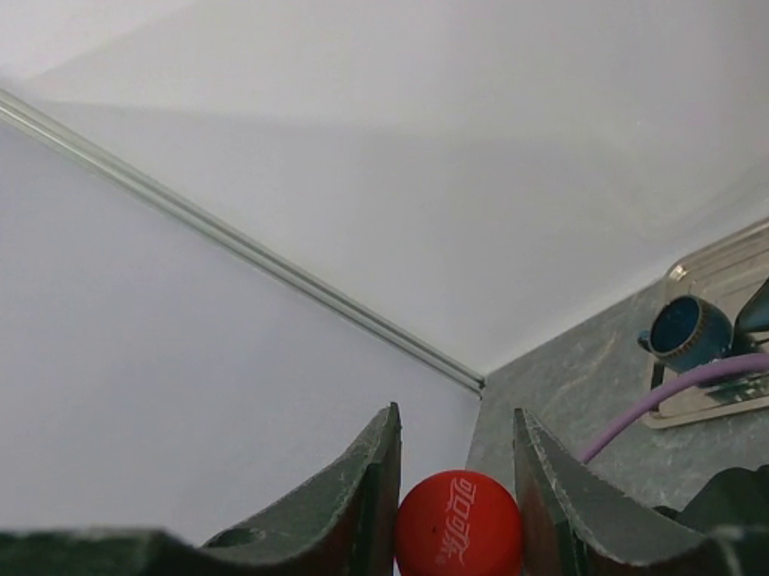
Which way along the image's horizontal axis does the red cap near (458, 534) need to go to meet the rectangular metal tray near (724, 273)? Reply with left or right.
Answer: right
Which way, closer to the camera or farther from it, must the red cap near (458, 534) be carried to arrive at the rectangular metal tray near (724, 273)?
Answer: farther
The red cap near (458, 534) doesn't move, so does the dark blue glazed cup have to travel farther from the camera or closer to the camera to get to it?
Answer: closer
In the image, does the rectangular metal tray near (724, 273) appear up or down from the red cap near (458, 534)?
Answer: up
